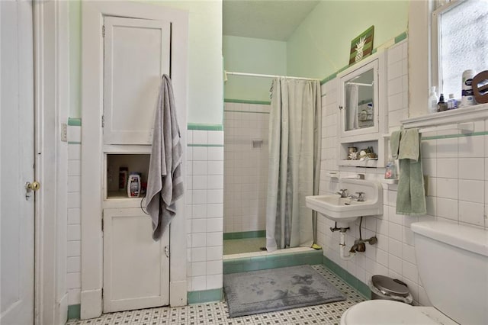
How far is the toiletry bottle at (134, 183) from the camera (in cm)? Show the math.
Endpoints: (134, 173), (134, 197)
Real size ≈ 17.4 cm
Size in pixels = 197 - 173 = 24 px
Focal length ≈ 230 px
Depth = focal length × real size / size in pixels = 230 × 17.4 / 24 = 166.7 cm
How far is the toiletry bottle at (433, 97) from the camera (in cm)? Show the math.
Endpoints: (434, 86), (432, 112)
Real size ≈ 14.9 cm
Size in pixels = √((434 - 432)² + (112 - 86)²) = 26 px
Depth = focal length × real size / size in pixels = 230 × 14.9 / 26 = 131.8 cm
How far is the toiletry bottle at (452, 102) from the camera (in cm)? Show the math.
Endpoints: (452, 93), (452, 109)
Real size ≈ 8.1 cm
Size in pixels = 109 - 93 = 16 px
Depth = focal length × real size / size in pixels = 230 × 8.1 / 16 = 116.4 cm
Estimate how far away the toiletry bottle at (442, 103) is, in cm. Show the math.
Endpoints: (441, 93), (441, 111)
Real size ≈ 9.6 cm
Size in pixels = 111 - 93 = 18 px
Depth = focal length × real size / size in pixels = 230 × 9.6 / 18 = 122.7 cm
